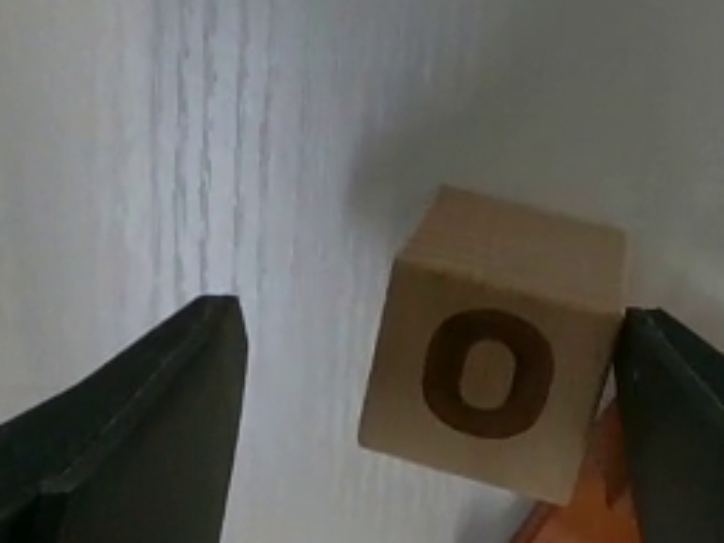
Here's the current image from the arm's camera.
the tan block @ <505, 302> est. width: 2.9 cm
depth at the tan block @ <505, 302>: 14.2 cm
